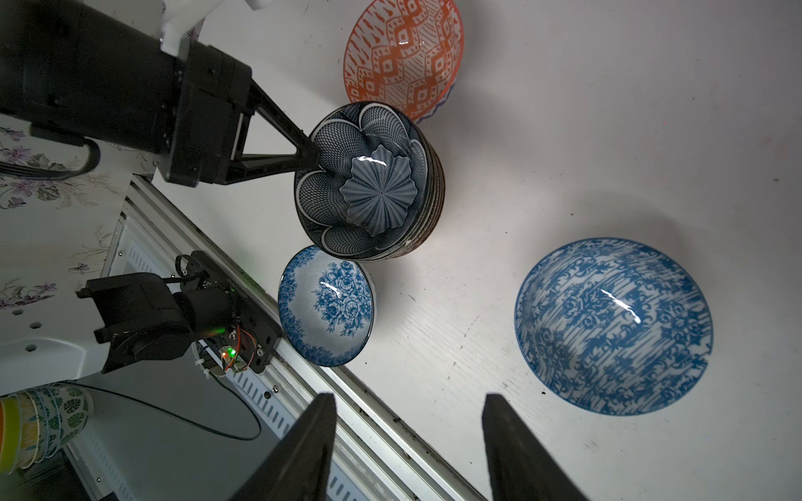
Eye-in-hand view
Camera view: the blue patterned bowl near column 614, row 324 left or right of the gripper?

Right

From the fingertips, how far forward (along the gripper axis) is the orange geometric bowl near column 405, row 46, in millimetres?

287 millimetres

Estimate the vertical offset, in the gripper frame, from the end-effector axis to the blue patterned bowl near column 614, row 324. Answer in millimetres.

Down: 68 millimetres

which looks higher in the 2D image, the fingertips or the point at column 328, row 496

The fingertips

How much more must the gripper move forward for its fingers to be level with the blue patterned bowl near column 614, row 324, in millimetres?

121 millimetres

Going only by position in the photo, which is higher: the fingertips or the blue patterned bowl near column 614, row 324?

The blue patterned bowl near column 614, row 324

